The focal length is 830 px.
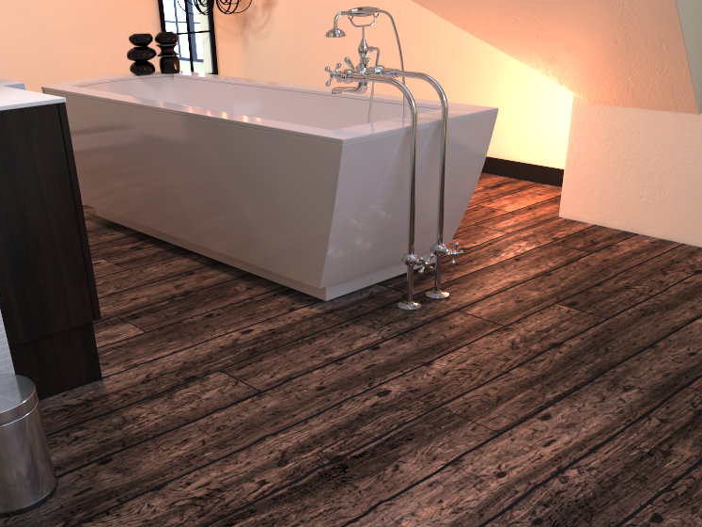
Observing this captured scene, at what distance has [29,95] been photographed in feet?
7.43

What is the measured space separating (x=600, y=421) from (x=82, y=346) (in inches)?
59.4

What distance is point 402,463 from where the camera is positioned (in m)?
2.09

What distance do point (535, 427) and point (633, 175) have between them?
6.36ft

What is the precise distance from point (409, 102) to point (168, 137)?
108 cm

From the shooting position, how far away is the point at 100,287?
3292mm

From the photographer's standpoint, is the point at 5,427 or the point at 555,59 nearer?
the point at 5,427

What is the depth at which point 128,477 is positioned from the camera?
6.65 feet

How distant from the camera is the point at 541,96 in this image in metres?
4.70

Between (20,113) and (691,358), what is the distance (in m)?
2.10

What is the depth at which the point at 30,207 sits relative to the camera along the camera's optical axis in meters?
2.21

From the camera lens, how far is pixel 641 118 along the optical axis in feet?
12.3

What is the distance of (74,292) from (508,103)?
3.16 metres

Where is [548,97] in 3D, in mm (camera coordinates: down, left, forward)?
(-895, -1068, 4668)

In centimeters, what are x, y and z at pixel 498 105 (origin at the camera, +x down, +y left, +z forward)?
(-90, -84, 491)

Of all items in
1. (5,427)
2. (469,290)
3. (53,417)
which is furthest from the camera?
(469,290)

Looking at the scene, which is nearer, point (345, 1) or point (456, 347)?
point (456, 347)

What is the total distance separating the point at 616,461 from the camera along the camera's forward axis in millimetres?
2097

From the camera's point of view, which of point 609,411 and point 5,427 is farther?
point 609,411

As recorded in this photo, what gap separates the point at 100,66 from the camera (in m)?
5.70

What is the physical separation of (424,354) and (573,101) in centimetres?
181

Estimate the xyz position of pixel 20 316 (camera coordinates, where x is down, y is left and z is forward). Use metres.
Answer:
(0.15, 0.92, 2.27)

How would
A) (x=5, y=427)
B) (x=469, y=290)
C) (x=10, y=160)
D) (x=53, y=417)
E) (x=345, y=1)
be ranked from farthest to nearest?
(x=345, y=1) > (x=469, y=290) > (x=53, y=417) > (x=10, y=160) > (x=5, y=427)
